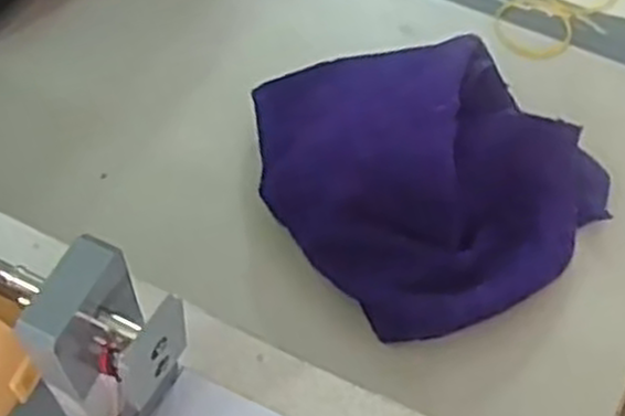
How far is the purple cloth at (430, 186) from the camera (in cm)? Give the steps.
Opposite edges: (317, 63), (511, 308)
Real size: about 12.6 cm
Size in the image = sqrt((511 - 317)^2 + (308 - 63)^2) = 313 px
Focal length: about 850 px
Distance from the camera = focal length * real size / size in the image = 850 * 12.6 / 313 = 34.2 cm
